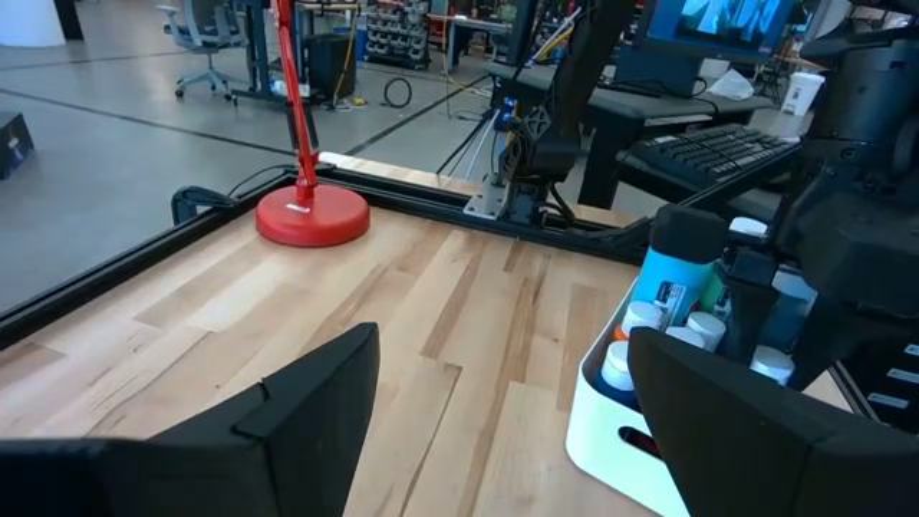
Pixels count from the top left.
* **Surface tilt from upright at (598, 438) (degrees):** 5 deg
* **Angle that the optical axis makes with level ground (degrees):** 30 deg
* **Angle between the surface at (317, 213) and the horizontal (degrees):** 1 deg
